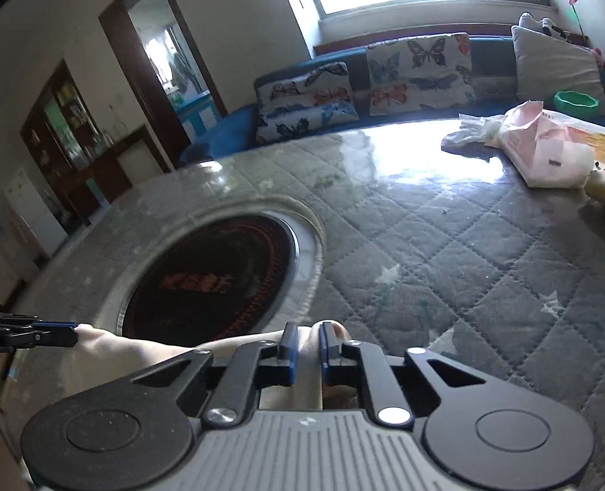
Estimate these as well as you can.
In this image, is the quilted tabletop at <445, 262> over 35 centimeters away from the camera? no
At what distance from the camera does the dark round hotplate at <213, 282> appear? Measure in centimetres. approx. 29.5 centimeters
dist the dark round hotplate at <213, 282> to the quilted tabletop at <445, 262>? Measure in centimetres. approx. 22.3 centimeters
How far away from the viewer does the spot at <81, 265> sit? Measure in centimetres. approx. 49.0 centimeters
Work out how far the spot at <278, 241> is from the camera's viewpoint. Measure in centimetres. approx. 30.8 centimeters
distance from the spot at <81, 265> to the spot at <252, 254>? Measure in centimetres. approx. 45.4 centimeters
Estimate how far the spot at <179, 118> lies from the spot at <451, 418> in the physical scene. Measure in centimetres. approx. 344.6 centimeters
